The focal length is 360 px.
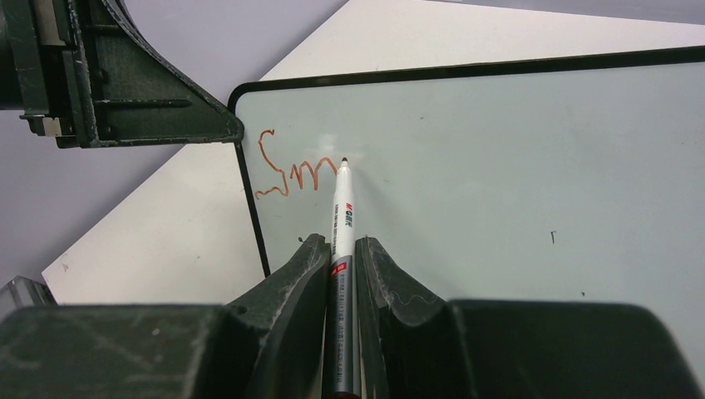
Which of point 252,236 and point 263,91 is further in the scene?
point 252,236

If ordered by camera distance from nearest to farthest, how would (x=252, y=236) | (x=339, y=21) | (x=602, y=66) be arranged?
(x=602, y=66), (x=252, y=236), (x=339, y=21)

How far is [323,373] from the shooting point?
0.309 feet

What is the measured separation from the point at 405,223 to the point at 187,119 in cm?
14.4

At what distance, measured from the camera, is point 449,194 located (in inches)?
7.64

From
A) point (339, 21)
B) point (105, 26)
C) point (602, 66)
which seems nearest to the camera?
point (602, 66)

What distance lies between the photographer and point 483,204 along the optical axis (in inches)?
7.44

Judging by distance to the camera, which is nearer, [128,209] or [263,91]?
[263,91]

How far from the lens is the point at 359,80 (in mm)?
189

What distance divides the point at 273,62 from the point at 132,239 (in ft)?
1.22

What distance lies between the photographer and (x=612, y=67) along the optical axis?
0.477 ft

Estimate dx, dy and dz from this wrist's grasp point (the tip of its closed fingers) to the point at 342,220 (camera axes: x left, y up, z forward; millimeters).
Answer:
(0, 9, 0)

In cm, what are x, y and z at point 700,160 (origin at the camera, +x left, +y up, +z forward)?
(-14.4, 1.6, 14.6)

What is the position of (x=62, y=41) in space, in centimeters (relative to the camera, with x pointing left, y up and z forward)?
(14.3, 7.8, 17.7)

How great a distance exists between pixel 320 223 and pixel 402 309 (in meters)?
0.17

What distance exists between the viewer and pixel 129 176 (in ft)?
1.75

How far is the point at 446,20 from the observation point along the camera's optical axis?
1.873 ft

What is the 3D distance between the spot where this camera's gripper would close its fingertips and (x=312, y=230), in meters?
0.10

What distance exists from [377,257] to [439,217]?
0.10 metres

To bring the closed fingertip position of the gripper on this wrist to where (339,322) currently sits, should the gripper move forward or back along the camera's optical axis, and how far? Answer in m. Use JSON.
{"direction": "back", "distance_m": 0.047}

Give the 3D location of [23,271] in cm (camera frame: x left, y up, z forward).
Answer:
(44.5, -9.9, 48.6)

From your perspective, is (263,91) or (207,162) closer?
(263,91)

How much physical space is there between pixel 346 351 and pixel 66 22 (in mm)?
204

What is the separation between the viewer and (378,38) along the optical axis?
0.59 metres

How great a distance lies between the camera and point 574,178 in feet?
0.55

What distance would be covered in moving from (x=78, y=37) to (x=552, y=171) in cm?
24.2

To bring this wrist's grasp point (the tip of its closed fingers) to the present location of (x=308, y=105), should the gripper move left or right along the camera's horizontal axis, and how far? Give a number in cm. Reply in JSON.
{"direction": "left", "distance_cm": 2.0}
